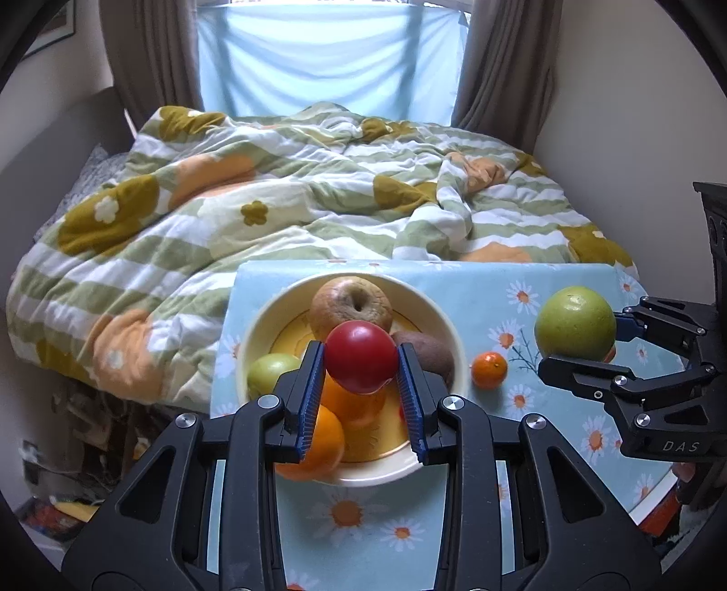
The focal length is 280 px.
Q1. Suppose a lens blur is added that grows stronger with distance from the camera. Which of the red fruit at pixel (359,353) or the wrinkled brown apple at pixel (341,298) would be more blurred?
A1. the wrinkled brown apple

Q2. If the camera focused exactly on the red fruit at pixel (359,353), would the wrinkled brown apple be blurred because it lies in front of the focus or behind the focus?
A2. behind the focus

